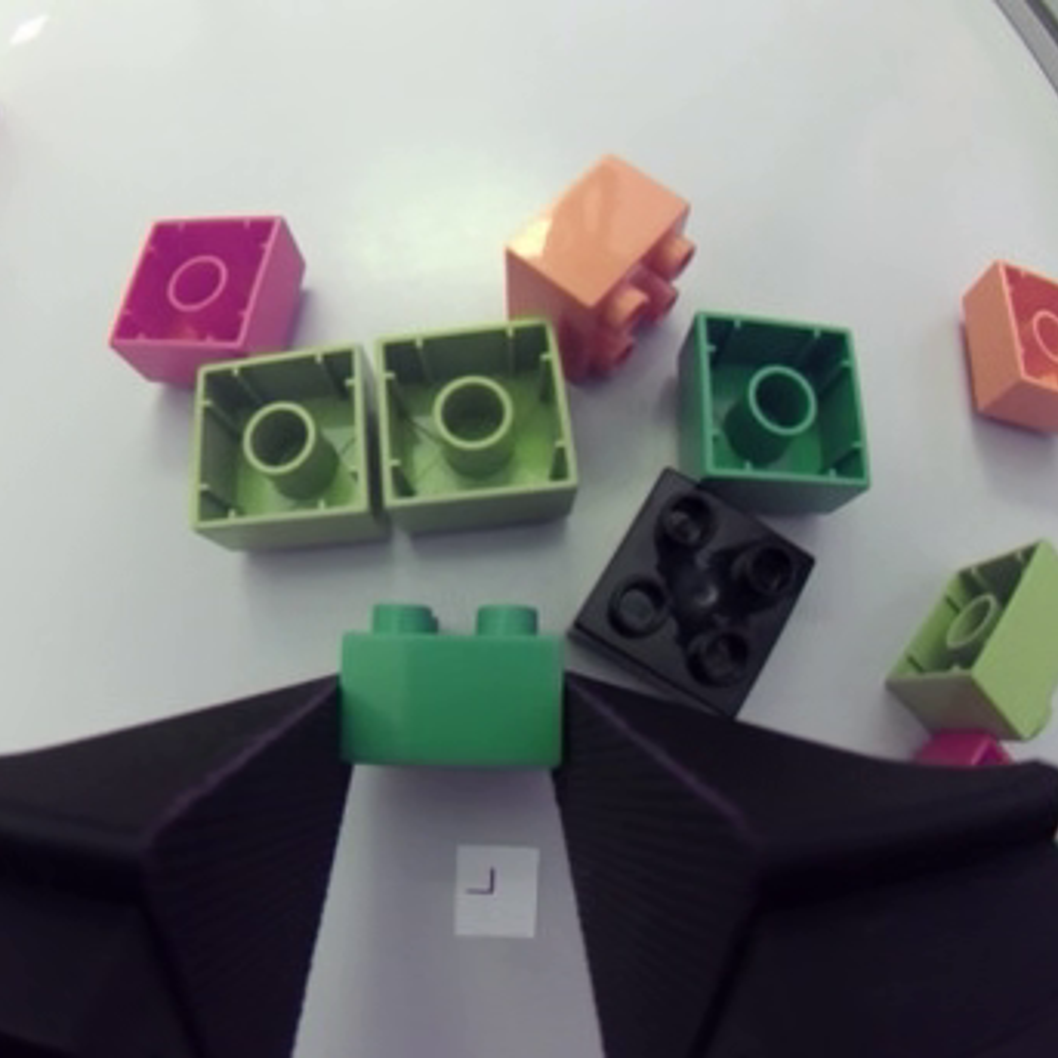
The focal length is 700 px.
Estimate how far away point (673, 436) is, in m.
0.134
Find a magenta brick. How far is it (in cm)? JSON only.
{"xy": [202, 294], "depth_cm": 13.7}
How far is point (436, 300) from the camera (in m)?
0.148
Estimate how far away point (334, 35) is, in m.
0.178
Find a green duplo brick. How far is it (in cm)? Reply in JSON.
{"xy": [454, 686], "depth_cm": 9.3}
